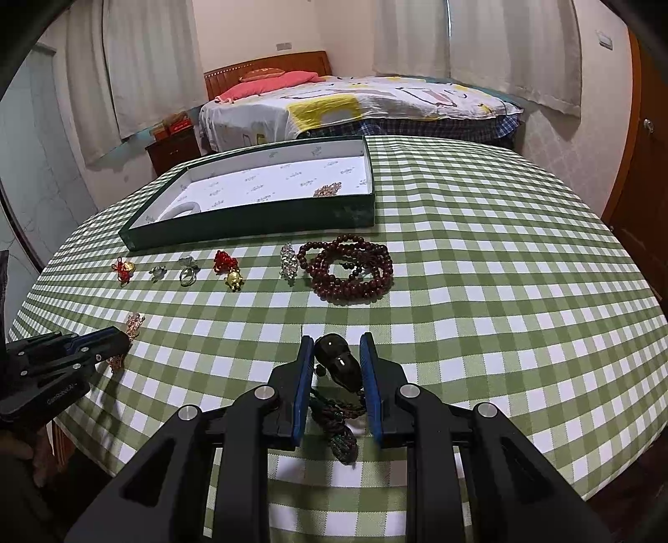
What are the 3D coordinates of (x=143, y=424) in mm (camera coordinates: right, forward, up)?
(-134, 117, -100)

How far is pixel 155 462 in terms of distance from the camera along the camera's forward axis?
1.70 inches

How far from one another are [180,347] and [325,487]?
140 millimetres

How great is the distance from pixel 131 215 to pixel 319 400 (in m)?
0.507

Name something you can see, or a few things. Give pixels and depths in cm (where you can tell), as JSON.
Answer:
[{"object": "black glossy pendant", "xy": [337, 361], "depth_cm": 11.5}, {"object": "chain", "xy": [134, 326]}]

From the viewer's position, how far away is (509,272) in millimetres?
181

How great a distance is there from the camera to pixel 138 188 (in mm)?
1887

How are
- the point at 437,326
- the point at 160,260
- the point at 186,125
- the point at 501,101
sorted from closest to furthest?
the point at 437,326, the point at 160,260, the point at 501,101, the point at 186,125

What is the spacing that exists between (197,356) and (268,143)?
74.0 cm

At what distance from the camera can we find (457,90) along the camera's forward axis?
1019mm

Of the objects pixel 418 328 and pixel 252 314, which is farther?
pixel 252 314

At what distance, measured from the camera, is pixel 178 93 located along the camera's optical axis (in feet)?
5.010

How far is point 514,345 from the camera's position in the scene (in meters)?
0.136

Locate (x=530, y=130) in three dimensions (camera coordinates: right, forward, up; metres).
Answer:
(1.189, 1.039, 0.919)

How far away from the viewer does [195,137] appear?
1.716m

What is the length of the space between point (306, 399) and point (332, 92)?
35.75 inches

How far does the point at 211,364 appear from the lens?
0.151m

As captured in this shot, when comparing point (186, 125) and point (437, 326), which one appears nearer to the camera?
point (437, 326)
